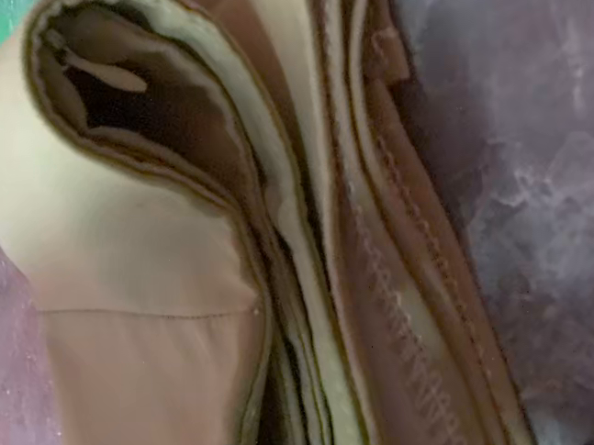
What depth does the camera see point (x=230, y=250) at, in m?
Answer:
Looks like 0.133 metres.
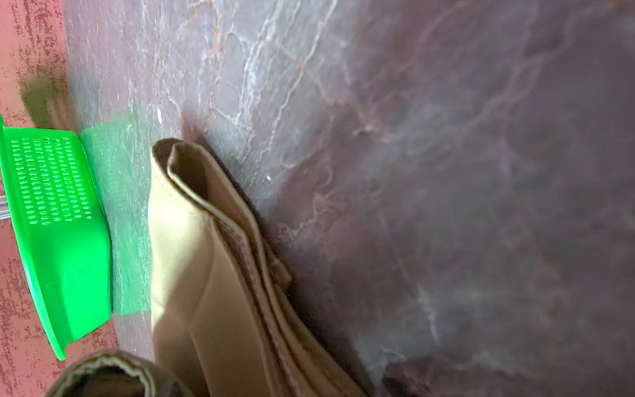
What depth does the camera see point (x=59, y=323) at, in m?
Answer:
Looks like 0.490 metres.
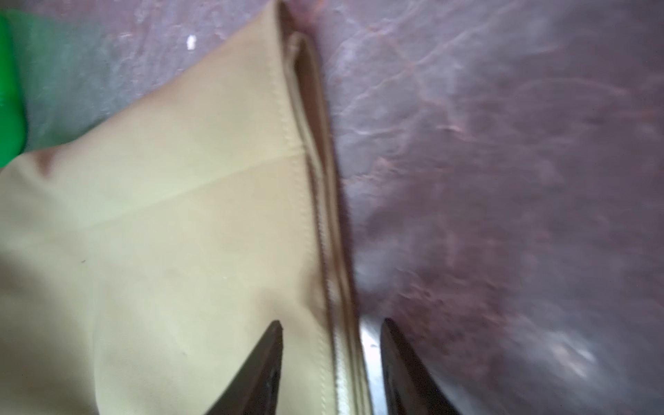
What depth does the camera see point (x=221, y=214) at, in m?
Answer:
Looks like 0.113 metres.
